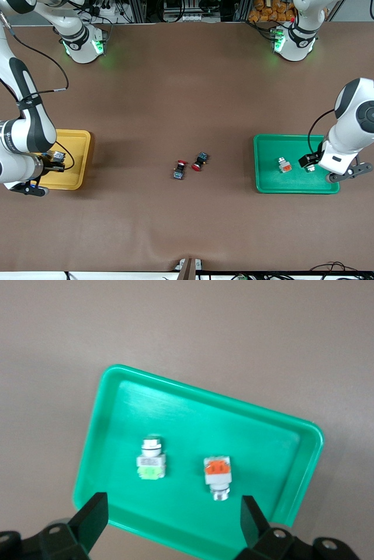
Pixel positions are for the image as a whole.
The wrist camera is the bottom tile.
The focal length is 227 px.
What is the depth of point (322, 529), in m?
0.351
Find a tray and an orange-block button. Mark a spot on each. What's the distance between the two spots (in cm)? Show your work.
Tray: at (193, 418), depth ≈ 35.4 cm
Orange-block button: at (217, 475), depth ≈ 32.8 cm
Difference across the image ≈ 9.1 cm
Depth difference = 35.4 - 32.8 = 2.6 cm
Distance = √(difference across the image² + depth difference²) = √(9.1² + 2.6²) = 9.5 cm
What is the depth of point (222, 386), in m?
0.344
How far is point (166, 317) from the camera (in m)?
0.342
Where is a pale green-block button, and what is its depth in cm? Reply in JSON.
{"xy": [152, 462], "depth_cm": 34.0}
